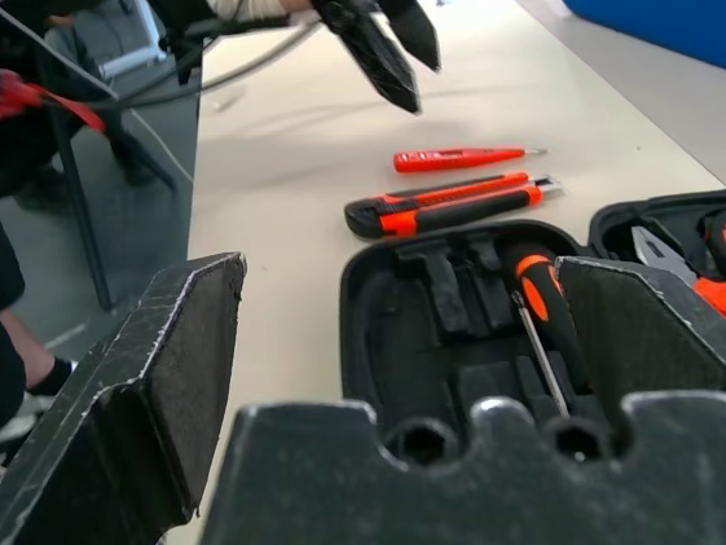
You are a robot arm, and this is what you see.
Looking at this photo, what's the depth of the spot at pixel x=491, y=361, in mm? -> about 268 mm
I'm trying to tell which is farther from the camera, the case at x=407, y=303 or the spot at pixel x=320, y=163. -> the spot at pixel x=320, y=163
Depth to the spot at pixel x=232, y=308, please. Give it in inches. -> about 3.8 in
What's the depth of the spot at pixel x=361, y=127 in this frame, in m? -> about 0.451 m
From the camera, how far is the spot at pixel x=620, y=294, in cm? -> about 7.9 cm
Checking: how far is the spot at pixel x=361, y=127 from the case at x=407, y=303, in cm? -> about 21.1 cm
